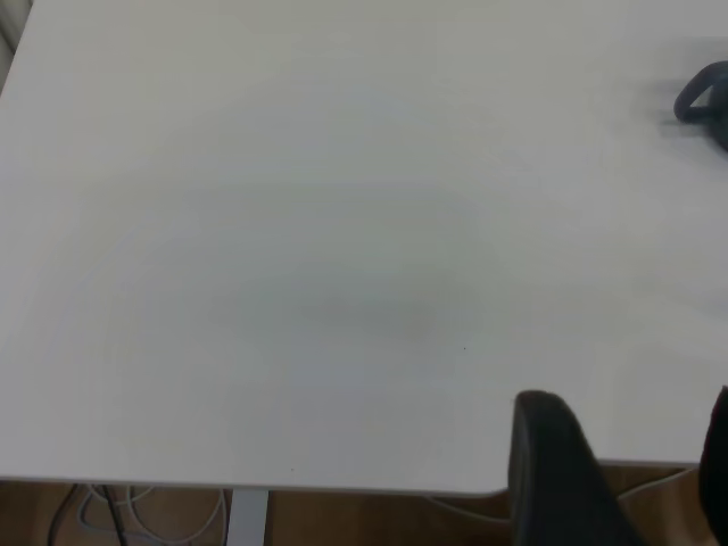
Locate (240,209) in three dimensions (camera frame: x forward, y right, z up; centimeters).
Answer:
(53.4, -10.0, 5.5)

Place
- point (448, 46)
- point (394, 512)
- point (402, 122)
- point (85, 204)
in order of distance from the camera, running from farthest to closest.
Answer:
point (394, 512), point (448, 46), point (402, 122), point (85, 204)

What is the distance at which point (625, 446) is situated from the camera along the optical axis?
0.46m

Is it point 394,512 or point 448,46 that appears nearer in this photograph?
point 448,46

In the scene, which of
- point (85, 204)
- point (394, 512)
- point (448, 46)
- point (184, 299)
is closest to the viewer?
point (184, 299)

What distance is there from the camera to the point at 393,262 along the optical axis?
51.5 cm

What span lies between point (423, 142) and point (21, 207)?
0.31 m

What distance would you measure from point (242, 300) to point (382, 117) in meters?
0.20

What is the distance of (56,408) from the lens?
462 mm

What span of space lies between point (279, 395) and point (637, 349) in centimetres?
24.8

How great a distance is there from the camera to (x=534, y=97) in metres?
0.59

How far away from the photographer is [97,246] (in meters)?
0.52

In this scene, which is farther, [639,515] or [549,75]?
[639,515]

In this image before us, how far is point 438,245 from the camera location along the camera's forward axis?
1.713 ft

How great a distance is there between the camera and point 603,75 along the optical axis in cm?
59.8

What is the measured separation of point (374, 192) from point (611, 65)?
0.24 m

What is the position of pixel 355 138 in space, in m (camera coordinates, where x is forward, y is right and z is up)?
(0.566, -0.013, 0.117)

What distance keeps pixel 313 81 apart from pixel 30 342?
11.90 inches

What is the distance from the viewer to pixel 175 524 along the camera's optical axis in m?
1.18

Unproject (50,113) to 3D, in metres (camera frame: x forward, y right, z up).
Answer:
(0.574, -0.262, 0.137)

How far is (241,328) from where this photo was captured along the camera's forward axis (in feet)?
1.61

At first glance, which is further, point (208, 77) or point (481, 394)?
point (208, 77)

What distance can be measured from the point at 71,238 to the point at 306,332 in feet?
0.63
